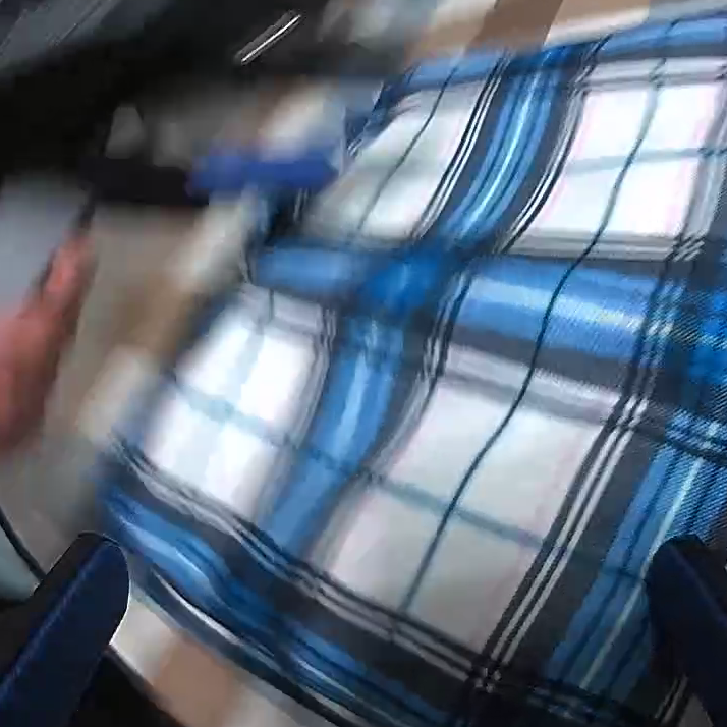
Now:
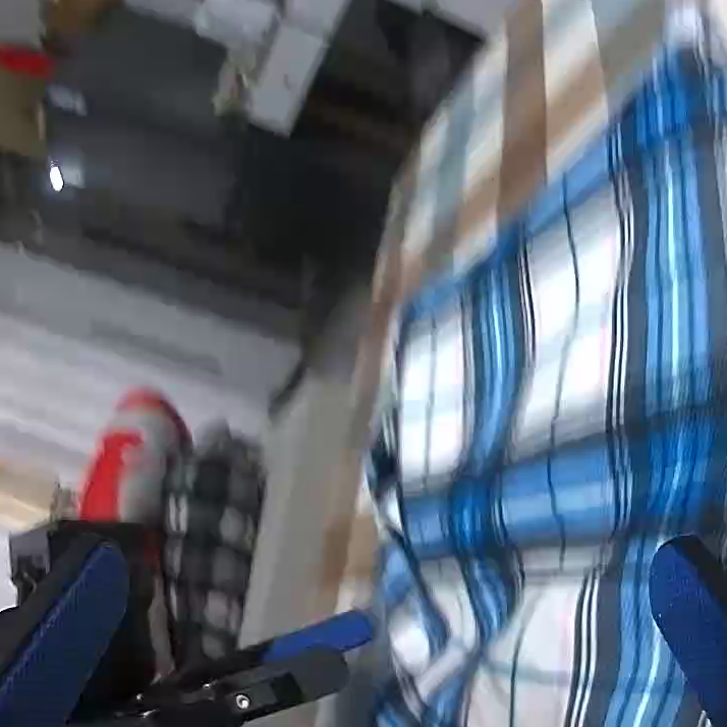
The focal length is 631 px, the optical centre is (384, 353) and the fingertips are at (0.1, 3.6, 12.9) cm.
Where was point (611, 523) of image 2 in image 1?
[626, 359]
